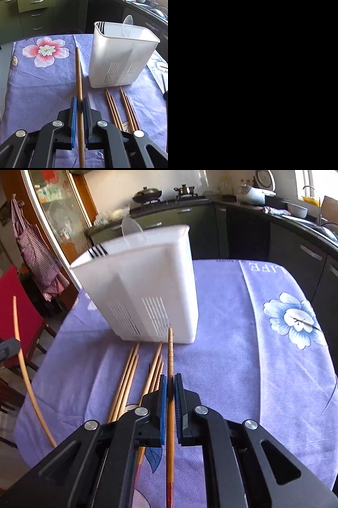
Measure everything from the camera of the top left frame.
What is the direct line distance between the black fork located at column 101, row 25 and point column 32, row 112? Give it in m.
0.241 m

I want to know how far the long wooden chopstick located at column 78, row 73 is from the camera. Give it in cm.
14.8 cm

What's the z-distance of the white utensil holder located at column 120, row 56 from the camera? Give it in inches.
8.6 in

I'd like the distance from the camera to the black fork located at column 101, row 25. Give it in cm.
21.5 cm

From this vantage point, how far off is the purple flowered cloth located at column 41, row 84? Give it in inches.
11.5 in

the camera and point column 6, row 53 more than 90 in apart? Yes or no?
No

